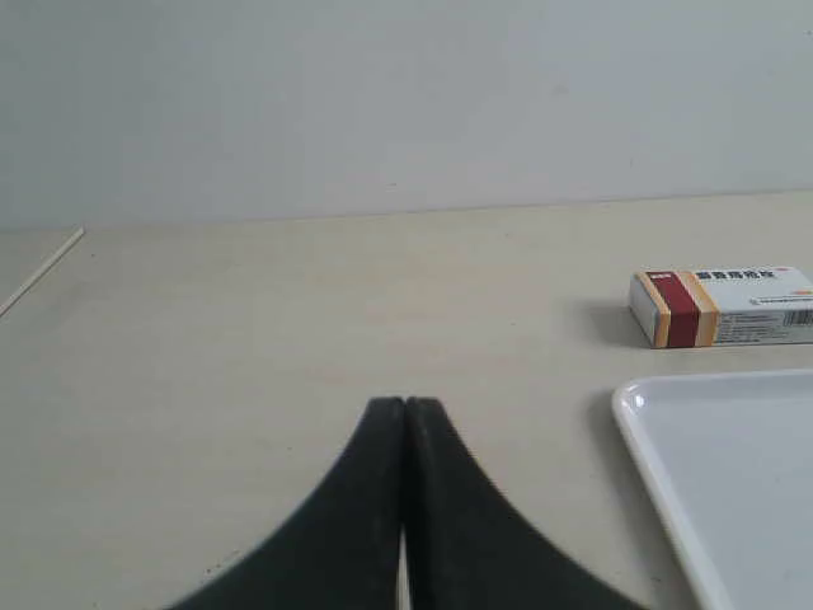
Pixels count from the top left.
Going sideways, which direction moves the gripper toward the tray at [661, 472]: right or left?
[A] right [B] left
A

What direction should the gripper shift laterally to get farther from the medicine box at [724, 306]?
[A] left [B] right
A

In the image, going from the tray at [661, 472] to the medicine box at [724, 306], is the direction up or down?
[A] up [B] down
A

